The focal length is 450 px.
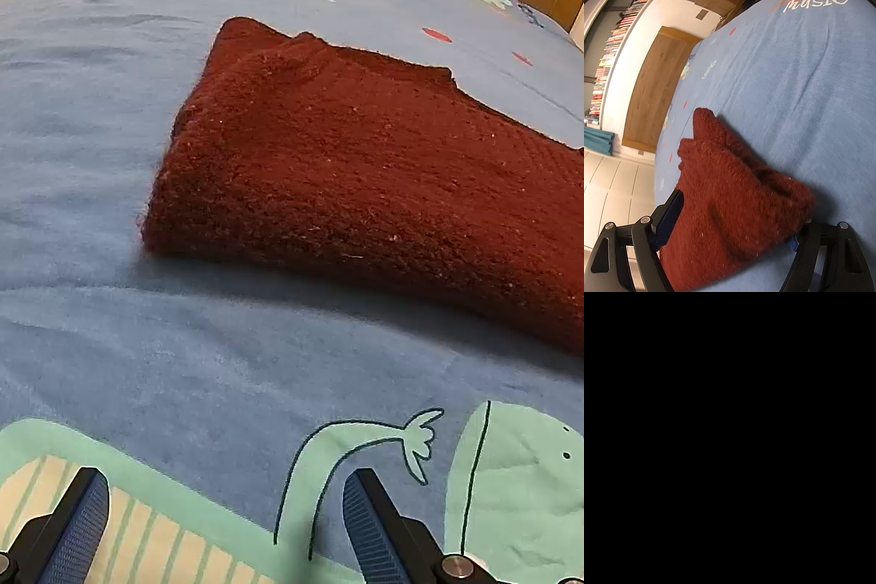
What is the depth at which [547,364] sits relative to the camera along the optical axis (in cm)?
18.6

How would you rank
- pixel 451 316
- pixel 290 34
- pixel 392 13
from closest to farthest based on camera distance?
pixel 451 316
pixel 290 34
pixel 392 13

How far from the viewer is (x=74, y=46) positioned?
29.3 centimetres

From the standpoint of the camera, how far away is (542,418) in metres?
0.17

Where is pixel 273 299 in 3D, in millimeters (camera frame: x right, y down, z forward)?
(-7, 3, 172)

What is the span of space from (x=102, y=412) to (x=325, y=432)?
0.08 m

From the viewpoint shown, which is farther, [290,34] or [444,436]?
[290,34]

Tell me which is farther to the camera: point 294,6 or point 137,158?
point 294,6

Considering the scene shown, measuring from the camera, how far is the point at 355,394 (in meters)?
0.16

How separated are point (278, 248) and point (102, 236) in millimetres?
83

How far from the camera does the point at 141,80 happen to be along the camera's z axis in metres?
0.27

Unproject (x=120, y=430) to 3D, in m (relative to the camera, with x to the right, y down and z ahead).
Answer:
(-0.055, 0.044, 0.131)

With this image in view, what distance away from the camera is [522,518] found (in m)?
0.14

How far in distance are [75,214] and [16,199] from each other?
37 mm

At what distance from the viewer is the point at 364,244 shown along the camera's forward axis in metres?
0.16

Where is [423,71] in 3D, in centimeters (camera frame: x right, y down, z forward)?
(10.8, -17.7, 31.5)

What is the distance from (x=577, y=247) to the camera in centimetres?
19.7

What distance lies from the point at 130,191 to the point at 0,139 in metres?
0.11

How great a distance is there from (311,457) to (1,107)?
287 mm

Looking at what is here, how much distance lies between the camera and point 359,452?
14.4 cm

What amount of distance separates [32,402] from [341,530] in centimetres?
11.4

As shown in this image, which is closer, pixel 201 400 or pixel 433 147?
pixel 201 400

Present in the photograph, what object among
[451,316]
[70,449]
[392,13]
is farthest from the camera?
[392,13]
